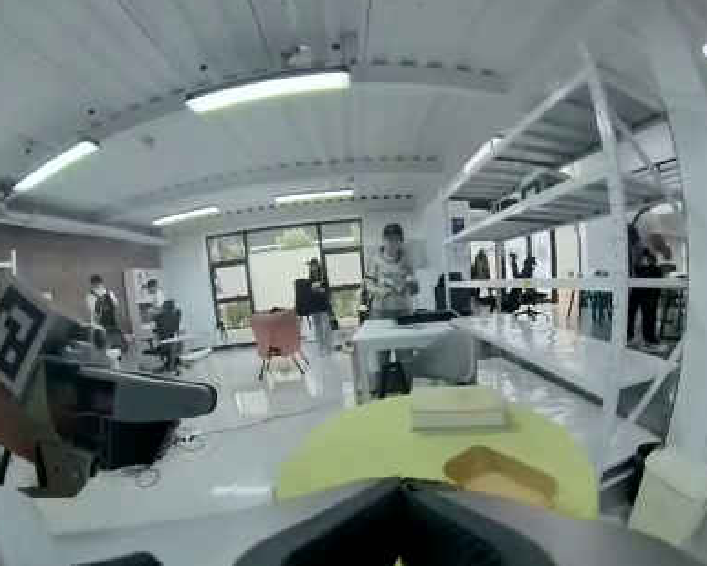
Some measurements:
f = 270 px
The distance of the round yellow-green table at <362, 453> from the shallow tan container at <499, 471> is about 0.3 m.
Judging by eye, the point at <455, 141> is 3.3 m from the camera.
The round yellow-green table at <362, 453> lies at roughly 0.5 m from the camera.
Measured from the camera, the point at <517, 446> is 0.4 m away.
Of the point at <179, 187> and the shallow tan container at <499, 471>, the one nearer the lens is the shallow tan container at <499, 471>.
